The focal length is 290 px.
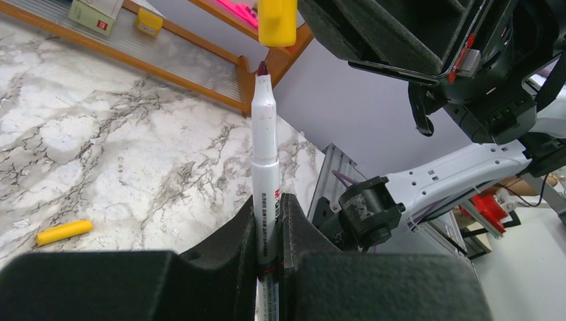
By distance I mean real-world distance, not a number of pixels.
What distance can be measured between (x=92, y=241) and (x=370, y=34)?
1.026 feet

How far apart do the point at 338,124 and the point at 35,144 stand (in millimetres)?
581

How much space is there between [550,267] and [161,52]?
269.5 centimetres

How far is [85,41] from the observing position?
16.10 inches

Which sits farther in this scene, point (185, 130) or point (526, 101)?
point (185, 130)

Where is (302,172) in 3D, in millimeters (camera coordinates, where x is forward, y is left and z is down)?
(595, -33, 18)

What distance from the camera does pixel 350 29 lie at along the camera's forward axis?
0.108 meters

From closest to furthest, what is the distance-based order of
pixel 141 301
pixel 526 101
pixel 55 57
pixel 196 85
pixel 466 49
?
pixel 141 301 → pixel 466 49 → pixel 526 101 → pixel 55 57 → pixel 196 85

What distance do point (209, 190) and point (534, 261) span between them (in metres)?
2.631

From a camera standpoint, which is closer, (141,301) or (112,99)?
(141,301)

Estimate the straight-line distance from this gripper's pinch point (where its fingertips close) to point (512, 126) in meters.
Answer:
0.204

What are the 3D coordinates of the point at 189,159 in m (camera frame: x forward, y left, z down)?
(0.428, 0.143, -0.007)

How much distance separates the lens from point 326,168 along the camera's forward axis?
66.1cm

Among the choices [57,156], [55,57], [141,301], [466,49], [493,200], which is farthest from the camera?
[493,200]

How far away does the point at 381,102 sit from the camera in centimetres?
66.9

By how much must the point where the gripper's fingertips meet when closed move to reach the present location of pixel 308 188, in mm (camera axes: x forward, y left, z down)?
(426, -52, 29)

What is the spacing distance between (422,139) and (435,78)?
0.630 meters

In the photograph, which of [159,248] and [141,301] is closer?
[141,301]

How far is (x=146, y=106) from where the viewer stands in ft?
1.442

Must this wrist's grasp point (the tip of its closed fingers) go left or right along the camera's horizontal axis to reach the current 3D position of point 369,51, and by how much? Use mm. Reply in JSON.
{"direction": "right", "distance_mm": 43}

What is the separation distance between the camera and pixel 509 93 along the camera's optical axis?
21.2 cm

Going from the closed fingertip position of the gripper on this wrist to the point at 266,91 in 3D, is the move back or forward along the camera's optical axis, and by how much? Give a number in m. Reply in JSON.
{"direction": "back", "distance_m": 0.058}

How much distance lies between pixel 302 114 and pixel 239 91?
0.599 ft

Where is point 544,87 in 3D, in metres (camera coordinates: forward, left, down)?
(0.226, -0.204, -0.060)

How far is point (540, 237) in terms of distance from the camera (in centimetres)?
214.6

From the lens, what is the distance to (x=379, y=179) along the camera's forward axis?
1.369ft

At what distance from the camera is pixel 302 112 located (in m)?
0.731
